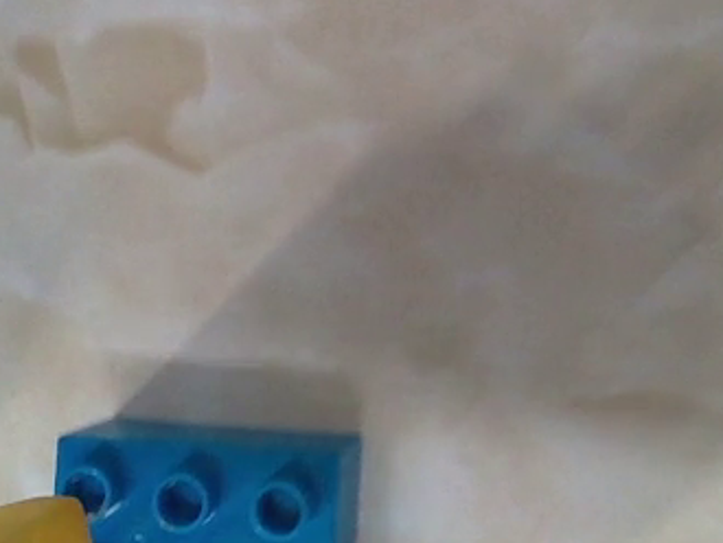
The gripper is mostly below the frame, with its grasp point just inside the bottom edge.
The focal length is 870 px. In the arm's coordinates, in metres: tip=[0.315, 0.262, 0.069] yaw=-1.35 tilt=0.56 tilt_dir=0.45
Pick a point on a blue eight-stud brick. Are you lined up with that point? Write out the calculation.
Blue eight-stud brick: pixel (209, 530)
Where the gripper would land: (488, 444)
Offset right in the picture ≈ -0.042 m
Offset up in the picture ≈ -0.011 m
Picture right, in the arm's axes = (cos(yaw), sin(yaw)) = (cos(-1.35), sin(-1.35)) = (0.219, -0.976)
Picture up, in the arm's axes = (-sin(yaw), cos(yaw)) = (0.976, 0.219)
Move = offset right × picture right + offset up × picture up = -0.042 × (0.219, -0.976) + (-0.011) × (0.976, 0.219) = (-0.020, 0.039) m
New position = tip + move = (0.315, 0.262) + (-0.020, 0.039) = (0.295, 0.301) m
Distance to move = √((-0.020)² + 0.039²) = 0.044 m
Lined up (within 0.02 m)? 0.044 ≥ 0.02, so no
